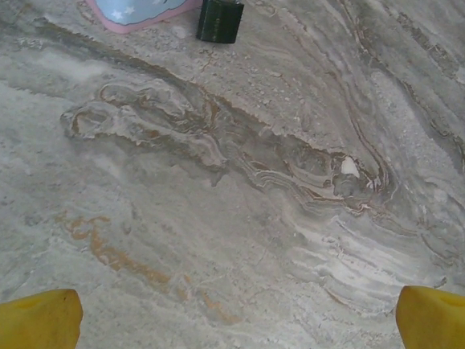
As seen by the hand camera, should the hand move up or down to line up on the padlock?
Up

remaining fingertip advance to the pale blue cartoon-printed tin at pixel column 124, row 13? Round it.
6 in

Range to the padlock? Round it.
9 in

